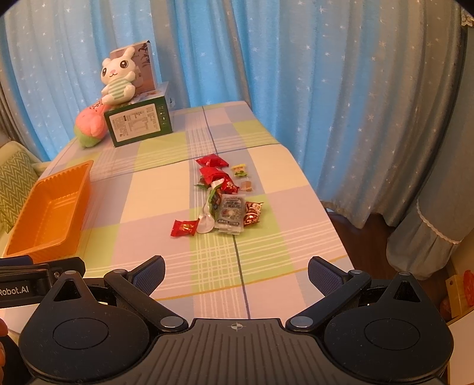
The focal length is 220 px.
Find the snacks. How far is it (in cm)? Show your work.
Pixel: (225, 198)
Endpoints: (217, 211), (244, 216)
Size in the image = sqrt((244 - 217)**2 + (216 - 211)**2) = 27 px
Physical size ~ 4.7 cm
Distance = focal length * physical size / size in the image = 220 * 4.7 / 27 = 38.3 cm
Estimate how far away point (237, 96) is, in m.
0.86
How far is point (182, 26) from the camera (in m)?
0.64
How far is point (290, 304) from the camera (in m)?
0.27
